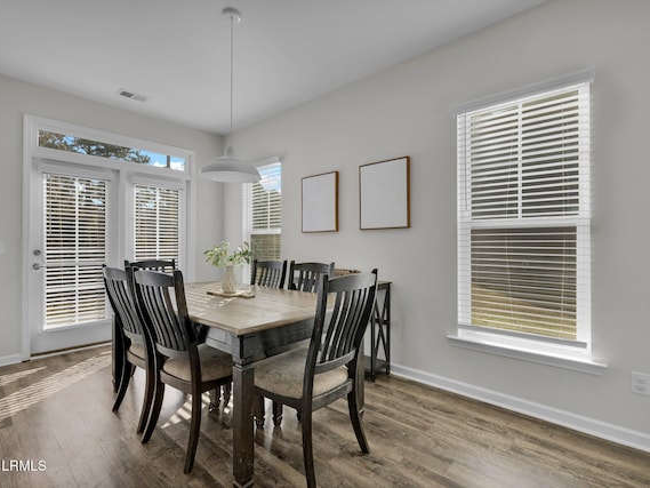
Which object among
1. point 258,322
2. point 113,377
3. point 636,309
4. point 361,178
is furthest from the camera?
point 361,178

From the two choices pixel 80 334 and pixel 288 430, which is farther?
pixel 80 334

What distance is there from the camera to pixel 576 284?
2.21m

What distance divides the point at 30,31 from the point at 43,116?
1158 millimetres

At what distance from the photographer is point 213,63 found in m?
3.01

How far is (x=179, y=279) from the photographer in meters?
1.72

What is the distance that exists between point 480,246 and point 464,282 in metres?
0.30

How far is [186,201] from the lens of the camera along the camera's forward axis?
470 cm

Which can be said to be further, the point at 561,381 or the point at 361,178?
the point at 361,178

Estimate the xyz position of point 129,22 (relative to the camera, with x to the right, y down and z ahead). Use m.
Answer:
(-1.38, -1.57, 2.43)

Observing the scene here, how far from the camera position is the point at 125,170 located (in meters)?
4.05

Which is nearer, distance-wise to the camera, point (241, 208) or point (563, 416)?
point (563, 416)

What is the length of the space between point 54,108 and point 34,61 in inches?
25.8

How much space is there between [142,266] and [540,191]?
318 centimetres

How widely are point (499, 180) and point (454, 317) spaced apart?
1.08 metres

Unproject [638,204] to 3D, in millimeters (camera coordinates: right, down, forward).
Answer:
(1782, -228, 1993)

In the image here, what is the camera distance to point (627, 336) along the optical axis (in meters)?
2.02

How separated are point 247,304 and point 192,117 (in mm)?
3112

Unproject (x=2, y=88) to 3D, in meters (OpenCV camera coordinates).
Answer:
(-3.03, -1.46, 3.22)

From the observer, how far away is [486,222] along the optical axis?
2.58 meters

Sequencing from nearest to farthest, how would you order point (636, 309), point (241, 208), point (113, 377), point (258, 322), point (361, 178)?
point (258, 322) < point (636, 309) < point (113, 377) < point (361, 178) < point (241, 208)

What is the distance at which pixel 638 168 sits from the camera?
199 centimetres

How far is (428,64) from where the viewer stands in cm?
286
